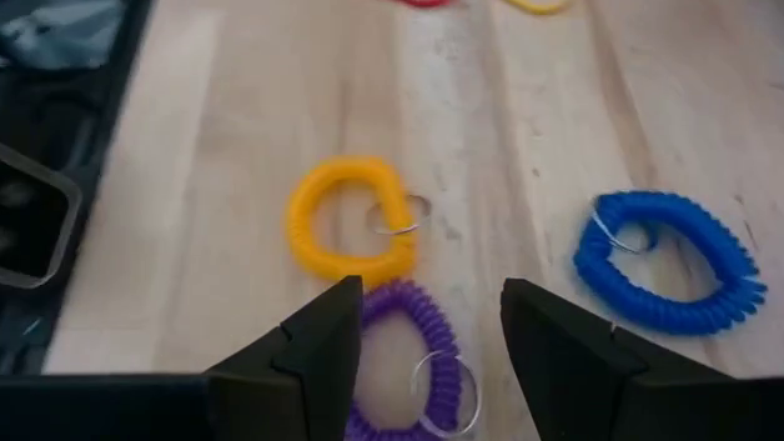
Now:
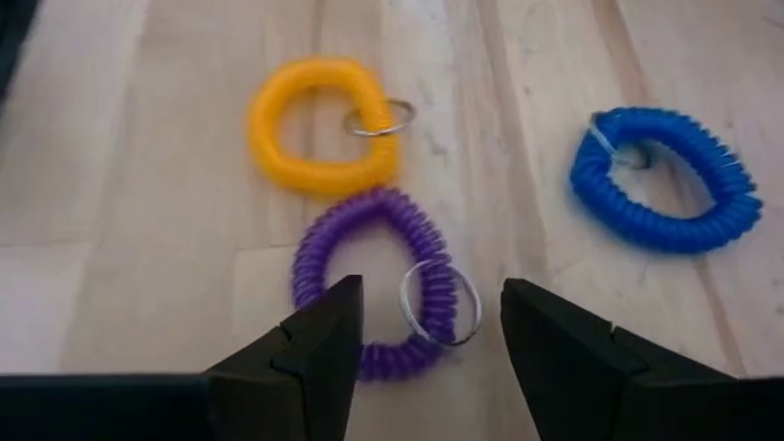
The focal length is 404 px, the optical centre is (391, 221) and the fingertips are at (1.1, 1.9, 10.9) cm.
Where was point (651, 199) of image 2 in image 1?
[656, 278]
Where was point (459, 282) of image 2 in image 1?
[465, 373]
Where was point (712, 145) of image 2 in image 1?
[714, 227]
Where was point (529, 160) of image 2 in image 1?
[537, 241]
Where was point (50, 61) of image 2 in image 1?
[127, 164]
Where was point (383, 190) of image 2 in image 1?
[400, 283]
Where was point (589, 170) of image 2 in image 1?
[592, 255]
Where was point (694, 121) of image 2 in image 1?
[695, 203]
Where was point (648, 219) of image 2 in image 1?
[650, 302]
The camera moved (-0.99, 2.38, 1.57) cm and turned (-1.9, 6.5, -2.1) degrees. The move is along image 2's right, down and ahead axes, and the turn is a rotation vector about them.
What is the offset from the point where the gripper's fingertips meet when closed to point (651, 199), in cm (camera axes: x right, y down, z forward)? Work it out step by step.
In image 1: (656, 278)
Lens distortion: small
Corrected for the turn = (656, 278) rotated by (1.9, -6.5, 2.1) degrees = (592, 269)
Shift in y = 269 - 199 = 70 px
Pixels from centre = 269 - 221 = 48 px
Depth = (focal length · move down - pixels from centre · move ahead) / shift = (404 · 2.38 - 48 · 1.57) / 70 = (961.52 - 75.36) / 70 = 886.16 / 70 = 12.7 cm
Right of the camera = (x - centre x) · depth / focal length = (651 - 391) · 12.7 / 404 = 8.2 cm
Down from the camera = (y - centre y) · depth / focal length = (199 - 221) · 12.7 / 404 = -0.7 cm
From the fingertips = (right, down, depth) - fingertips = (8.2, -0.7, 12.7) - (1.1, 1.9, 10.9) = (7.1, -2.6, 1.8) cm
Between the fingers? no
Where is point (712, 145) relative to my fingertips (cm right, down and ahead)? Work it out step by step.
In image 1: (714, 227)
Lens distortion: small
Corrected for the turn = (714, 227) rotated by (1.9, -6.5, 2.1) degrees = (645, 224)
Shift in y = 224 - 145 = 79 px
Pixels from centre = 224 - 221 = 3 px
Depth = (focal length · move down - pixels from centre · move ahead) / shift = (404 · 2.38 - 3 · 1.57) / 79 = (961.52 - 4.71) / 79 = 956.81 / 79 = 12.1 cm
Right of the camera ≈ 9.8 cm
Down from the camera ≈ -2.3 cm
From the fingertips = (right, down, depth) - fingertips = (9.8, -2.3, 12.1) - (1.1, 1.9, 10.9) = (8.7, -4.2, 1.2) cm
Between the fingers? no
